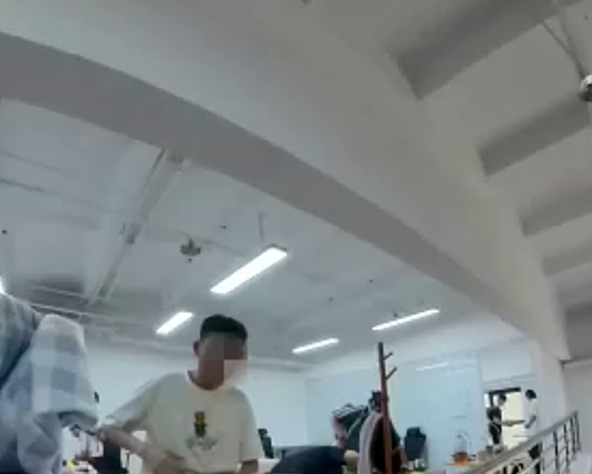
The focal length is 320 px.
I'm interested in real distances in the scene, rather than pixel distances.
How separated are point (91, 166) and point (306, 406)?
5.254 metres

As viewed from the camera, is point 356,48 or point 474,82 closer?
point 356,48

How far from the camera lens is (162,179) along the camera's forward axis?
2687 mm

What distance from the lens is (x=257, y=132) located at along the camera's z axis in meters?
0.957

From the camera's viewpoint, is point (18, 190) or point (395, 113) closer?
point (395, 113)

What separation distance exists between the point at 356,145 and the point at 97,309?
4.762 metres

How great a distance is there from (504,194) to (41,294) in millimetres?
6255

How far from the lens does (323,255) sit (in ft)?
14.128

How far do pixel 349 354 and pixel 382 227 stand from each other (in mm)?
4763

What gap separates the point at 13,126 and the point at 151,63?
215.5 centimetres

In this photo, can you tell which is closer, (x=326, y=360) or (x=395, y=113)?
(x=395, y=113)

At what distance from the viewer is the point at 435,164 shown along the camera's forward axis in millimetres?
2053

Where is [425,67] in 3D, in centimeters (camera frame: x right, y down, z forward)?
(91.0, -122.8, 222.5)

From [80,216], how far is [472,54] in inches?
142.29

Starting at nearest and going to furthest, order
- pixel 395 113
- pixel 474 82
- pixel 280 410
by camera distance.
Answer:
pixel 395 113 → pixel 474 82 → pixel 280 410

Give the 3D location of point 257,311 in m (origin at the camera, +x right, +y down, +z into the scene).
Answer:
(-0.712, 1.354, 5.810)

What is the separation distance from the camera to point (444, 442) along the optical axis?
4.196 metres

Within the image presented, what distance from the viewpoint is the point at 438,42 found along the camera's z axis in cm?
209.3

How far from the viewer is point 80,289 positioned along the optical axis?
4.230m

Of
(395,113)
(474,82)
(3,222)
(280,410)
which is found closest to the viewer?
(395,113)

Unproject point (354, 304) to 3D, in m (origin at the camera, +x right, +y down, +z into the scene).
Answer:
(1.081, 1.221, 5.827)

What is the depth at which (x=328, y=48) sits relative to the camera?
164.7 cm

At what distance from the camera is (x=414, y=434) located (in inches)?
176.35
